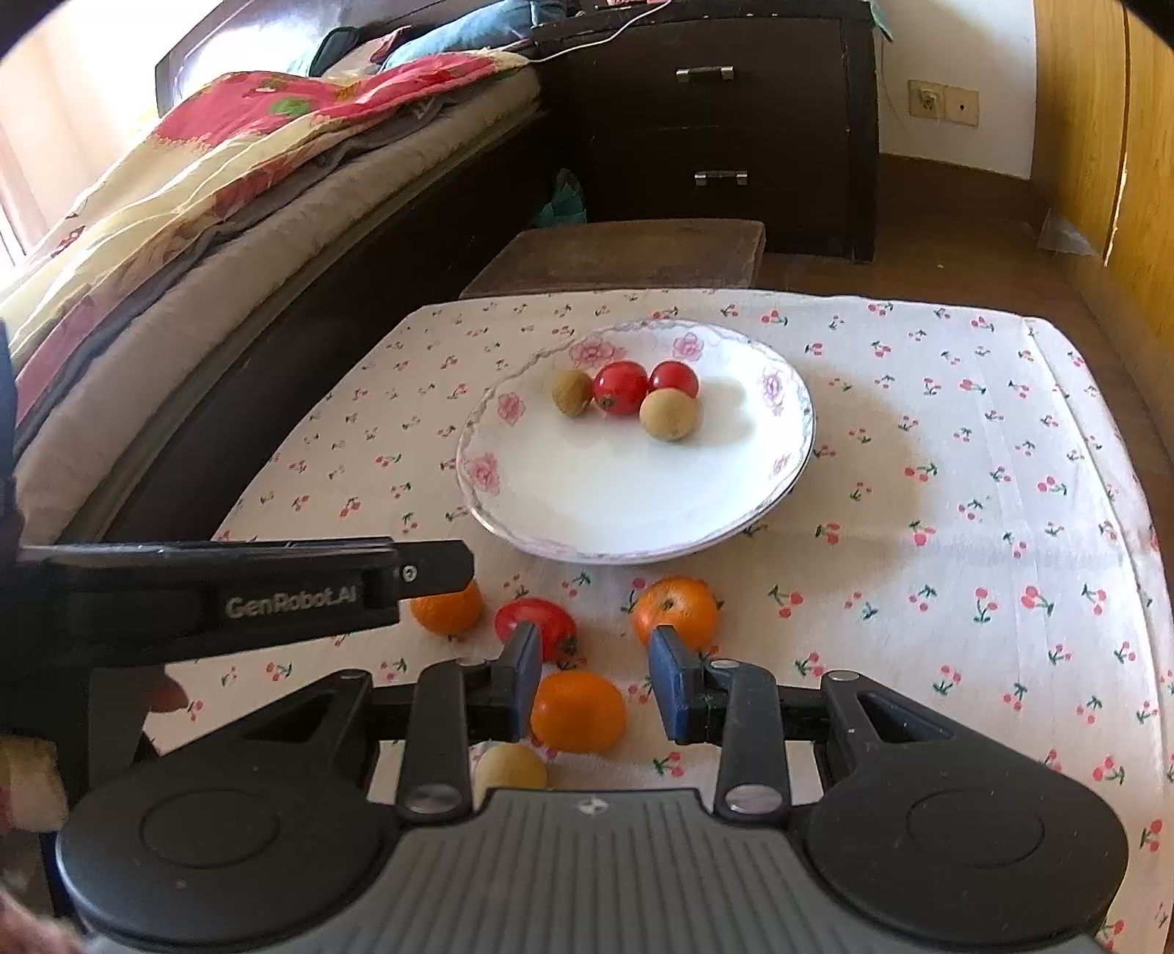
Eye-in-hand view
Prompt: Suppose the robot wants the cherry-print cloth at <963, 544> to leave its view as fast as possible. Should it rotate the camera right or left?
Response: Left

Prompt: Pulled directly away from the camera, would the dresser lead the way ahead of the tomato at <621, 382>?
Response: Yes

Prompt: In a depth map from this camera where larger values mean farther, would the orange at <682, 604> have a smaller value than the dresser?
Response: Yes

